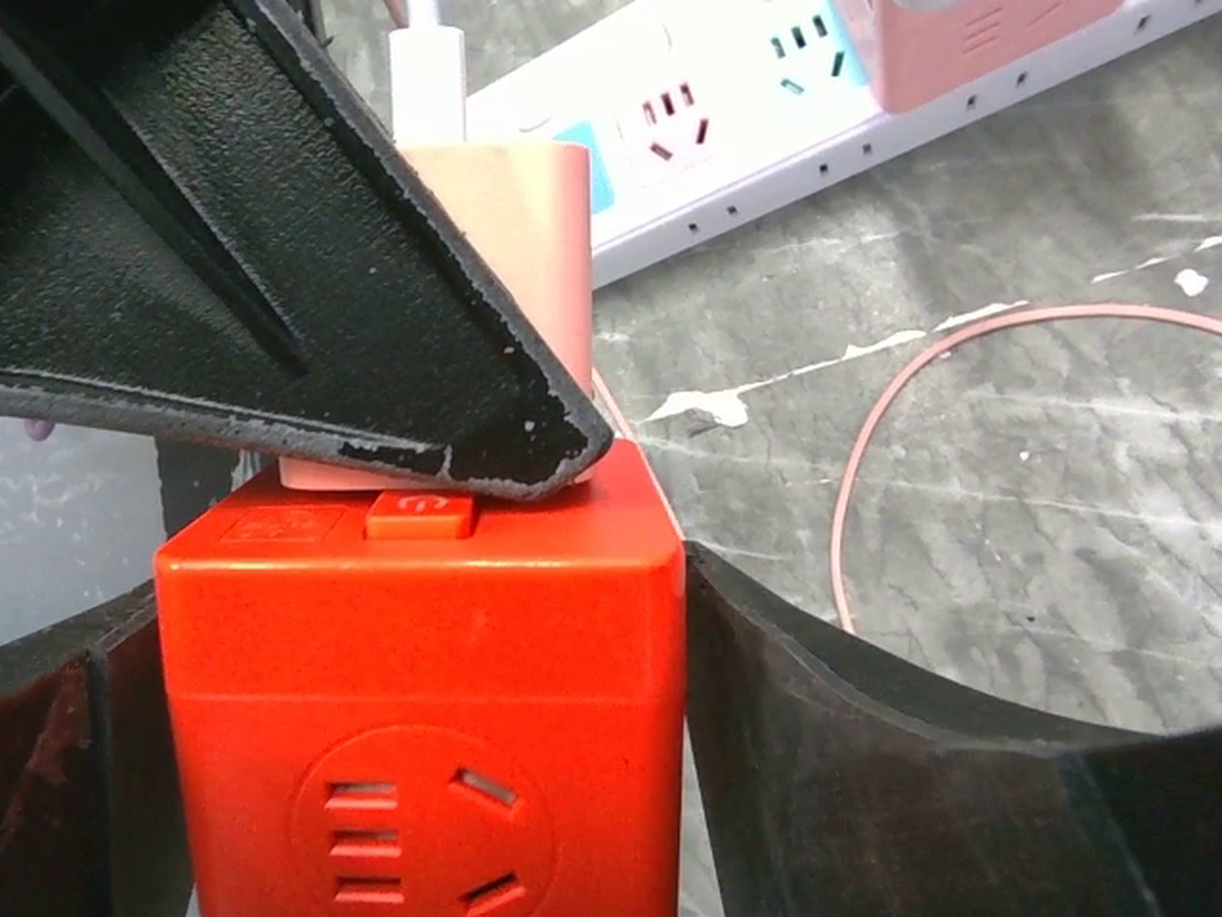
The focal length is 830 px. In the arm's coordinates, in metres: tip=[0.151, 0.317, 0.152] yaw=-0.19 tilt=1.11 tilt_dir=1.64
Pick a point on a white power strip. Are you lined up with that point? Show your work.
White power strip: at (711, 90)
Where the gripper would land, going straight down: (460, 558)
Error right in the picture: about 0.026 m
Error up in the picture: about 0.149 m
Picture right, in the arm's axes = (cos(yaw), sin(yaw)) = (cos(-0.19), sin(-0.19)) = (0.982, -0.189)
Picture up, in the arm's axes = (-sin(yaw), cos(yaw)) = (0.189, 0.982)
Move = error right * picture right + error up * picture up = 0.026 * (0.982, -0.189) + 0.149 * (0.189, 0.982) = (0.054, 0.141) m
New position = tip + move = (0.151, 0.317) + (0.054, 0.141) = (0.205, 0.458) m
Length of the move = sqrt(0.054^2 + 0.141^2) = 0.151 m
Lined up (within 0.02 m)? 0.151 >= 0.02, so no
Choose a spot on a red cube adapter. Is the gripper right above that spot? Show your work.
Red cube adapter: at (424, 640)
Where the gripper would land, going straight down: (460, 558)
Error right in the picture: about 0.028 m (measured parallel to the ground, though from here the point appears left of the landing spot)
Error up in the picture: about -0.011 m
Picture right, in the arm's axes = (cos(yaw), sin(yaw)) = (cos(-0.19), sin(-0.19)) = (0.982, -0.189)
Picture up, in the arm's axes = (-sin(yaw), cos(yaw)) = (0.189, 0.982)
Move = error right * picture right + error up * picture up = 0.028 * (0.982, -0.189) + (-0.011) * (0.189, 0.982) = (0.025, -0.016) m
New position = tip + move = (0.151, 0.317) + (0.025, -0.016) = (0.176, 0.301) m
Length of the move = sqrt(0.025^2 + (-0.016)^2) = 0.030 m
Lined up (within 0.02 m)? 0.030 >= 0.02, so no
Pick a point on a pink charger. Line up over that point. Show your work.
Pink charger: at (930, 42)
Where the gripper would land, going straight down: (460, 558)
Error right in the picture: about 0.086 m
Error up in the picture: about 0.125 m
Picture right, in the arm's axes = (cos(yaw), sin(yaw)) = (cos(-0.19), sin(-0.19)) = (0.982, -0.189)
Picture up, in the arm's axes = (-sin(yaw), cos(yaw)) = (0.189, 0.982)
Move = error right * picture right + error up * picture up = 0.086 * (0.982, -0.189) + 0.125 * (0.189, 0.982) = (0.108, 0.106) m
New position = tip + move = (0.151, 0.317) + (0.108, 0.106) = (0.259, 0.423) m
Length of the move = sqrt(0.108^2 + 0.106^2) = 0.151 m
Lined up before the move (within 0.02 m)? 0.151 >= 0.02, so no
